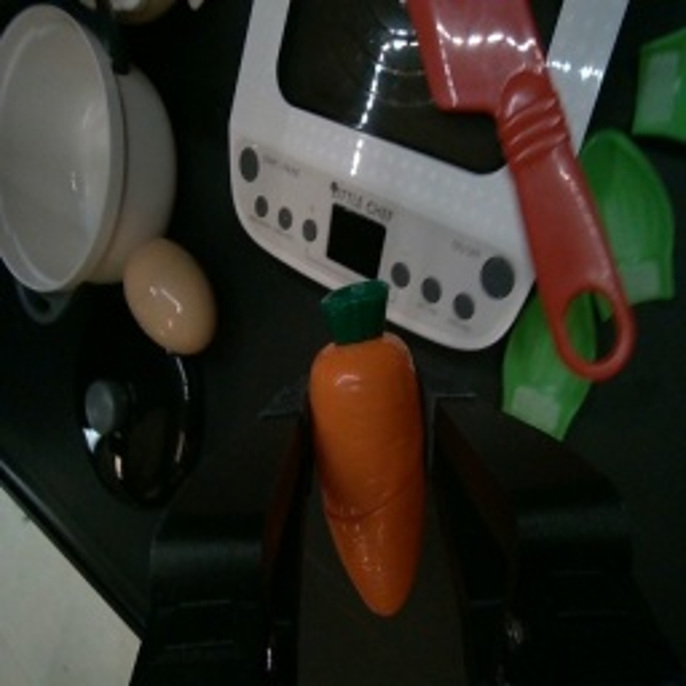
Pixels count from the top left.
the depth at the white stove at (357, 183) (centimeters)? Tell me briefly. About 17cm.
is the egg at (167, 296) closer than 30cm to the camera yes
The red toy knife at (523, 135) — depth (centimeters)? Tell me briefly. Looks like 15cm.
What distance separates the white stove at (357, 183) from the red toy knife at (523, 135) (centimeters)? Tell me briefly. Estimated: 6cm.
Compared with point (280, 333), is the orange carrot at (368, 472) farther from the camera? no
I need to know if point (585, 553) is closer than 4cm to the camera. no
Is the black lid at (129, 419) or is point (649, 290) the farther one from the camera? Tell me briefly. The black lid at (129, 419) lies farther out.
